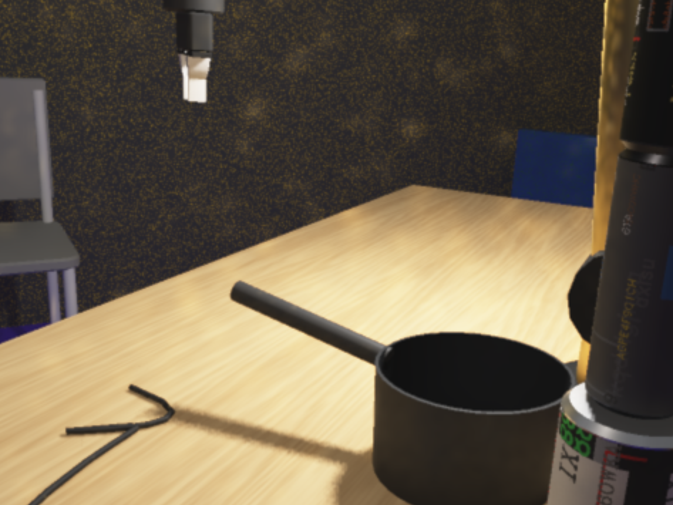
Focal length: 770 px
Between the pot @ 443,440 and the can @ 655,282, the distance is 0.267m.
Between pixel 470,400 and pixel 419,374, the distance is 0.061m.
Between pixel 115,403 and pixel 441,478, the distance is 0.352m.
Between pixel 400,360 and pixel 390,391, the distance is 0.101m.
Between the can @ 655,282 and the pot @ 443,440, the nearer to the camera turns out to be the can.
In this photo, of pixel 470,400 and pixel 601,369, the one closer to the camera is pixel 601,369.
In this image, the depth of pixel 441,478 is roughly 0.590m.
